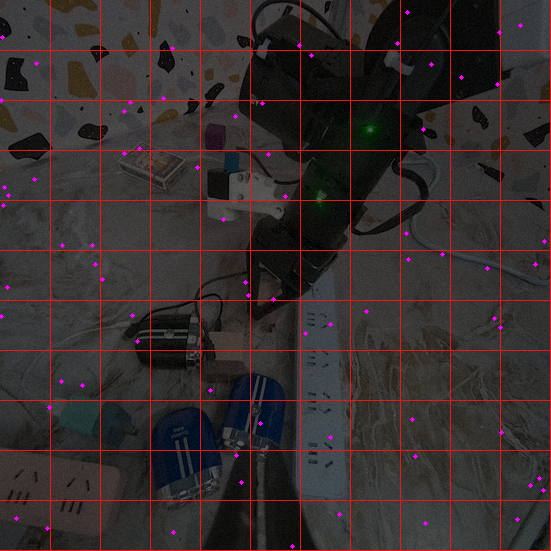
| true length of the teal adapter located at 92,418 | 78 millimeters |
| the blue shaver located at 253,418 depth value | 281 millimeters |
